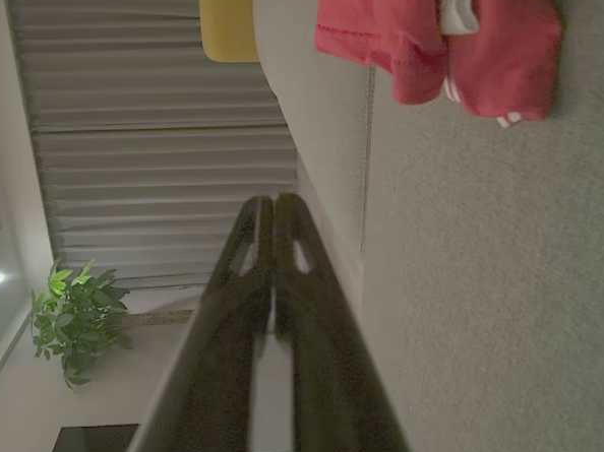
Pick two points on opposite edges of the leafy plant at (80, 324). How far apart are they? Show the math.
Real size ≈ 73.1 cm
Edge pixels: (77, 275), (85, 382)
Apparent size = √((85 − 77)² + (382 − 275)²) = 107 px
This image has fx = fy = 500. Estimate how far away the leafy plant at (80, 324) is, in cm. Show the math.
Depth = focal length × real size / apparent size = 500 × 73.1 / 107 = 341.6 cm
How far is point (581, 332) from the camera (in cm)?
16.3
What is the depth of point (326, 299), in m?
0.073
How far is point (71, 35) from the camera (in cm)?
361.0
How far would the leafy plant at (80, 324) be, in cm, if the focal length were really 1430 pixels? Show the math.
Depth = focal length × real size / apparent size = 1430 × 73.1 / 107 = 976.9 cm
